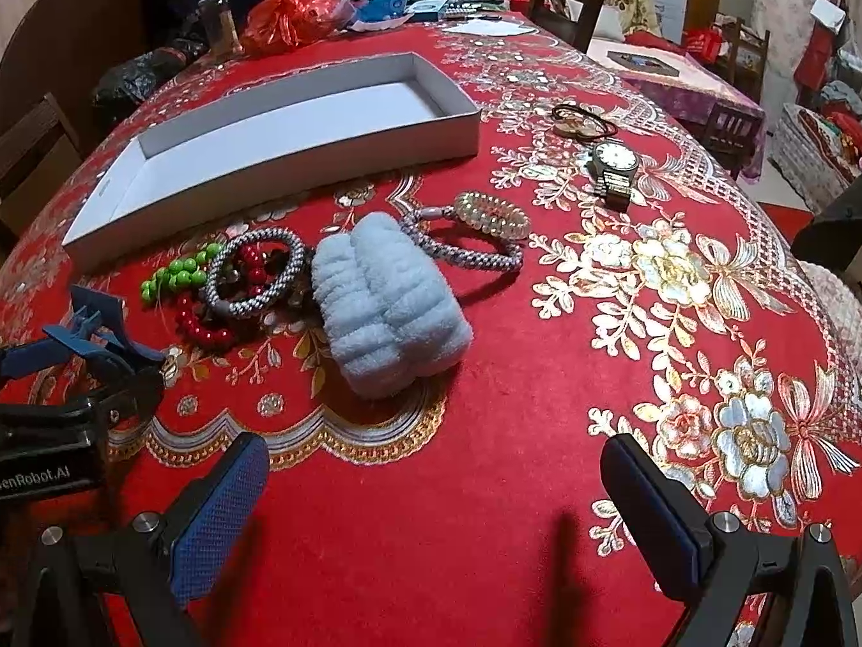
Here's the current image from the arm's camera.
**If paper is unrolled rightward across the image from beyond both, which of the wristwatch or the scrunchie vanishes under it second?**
the wristwatch

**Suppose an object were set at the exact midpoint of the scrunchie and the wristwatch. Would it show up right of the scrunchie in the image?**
yes

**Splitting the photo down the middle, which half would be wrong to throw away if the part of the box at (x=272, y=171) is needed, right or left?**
left

